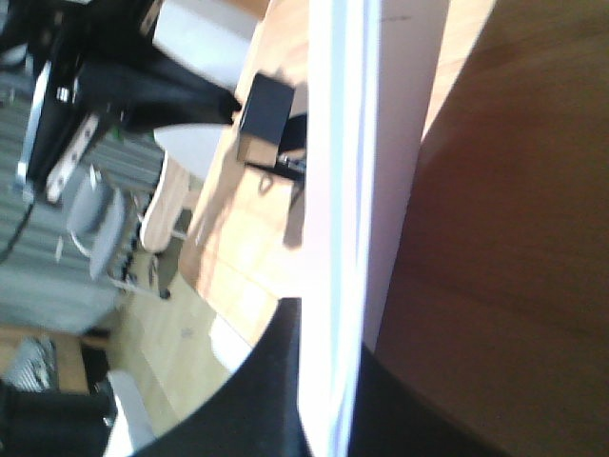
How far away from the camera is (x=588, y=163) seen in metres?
0.172

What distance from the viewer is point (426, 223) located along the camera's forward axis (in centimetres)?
22.9

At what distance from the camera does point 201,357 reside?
1.893 m

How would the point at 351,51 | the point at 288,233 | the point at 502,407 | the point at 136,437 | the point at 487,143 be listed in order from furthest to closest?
the point at 136,437 > the point at 288,233 > the point at 487,143 > the point at 502,407 > the point at 351,51

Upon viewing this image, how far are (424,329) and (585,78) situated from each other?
12.1cm

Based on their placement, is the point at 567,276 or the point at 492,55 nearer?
the point at 567,276

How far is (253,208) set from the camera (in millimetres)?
397

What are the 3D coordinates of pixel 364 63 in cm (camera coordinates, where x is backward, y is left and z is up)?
(-7.2, -0.9, 2.3)

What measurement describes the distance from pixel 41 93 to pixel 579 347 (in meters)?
0.257

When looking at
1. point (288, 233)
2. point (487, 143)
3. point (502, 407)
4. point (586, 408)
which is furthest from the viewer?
point (288, 233)

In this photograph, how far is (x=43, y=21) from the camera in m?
0.227

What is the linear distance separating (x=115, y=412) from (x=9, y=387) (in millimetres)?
98

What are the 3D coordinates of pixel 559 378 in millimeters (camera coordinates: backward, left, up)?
(-158, -85, -55)

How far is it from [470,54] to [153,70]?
0.160 meters

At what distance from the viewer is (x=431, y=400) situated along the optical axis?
0.649 feet

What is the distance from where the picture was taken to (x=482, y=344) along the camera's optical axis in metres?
0.186

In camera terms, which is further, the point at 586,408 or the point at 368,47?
the point at 586,408

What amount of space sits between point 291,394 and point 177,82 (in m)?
0.201

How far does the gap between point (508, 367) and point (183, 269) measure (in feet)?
1.264

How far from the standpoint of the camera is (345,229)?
7.3 centimetres

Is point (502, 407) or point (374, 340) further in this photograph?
point (374, 340)

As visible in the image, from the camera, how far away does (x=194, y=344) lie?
6.532 feet

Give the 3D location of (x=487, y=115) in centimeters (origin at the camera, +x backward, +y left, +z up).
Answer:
(-21.8, -8.4, 4.5)
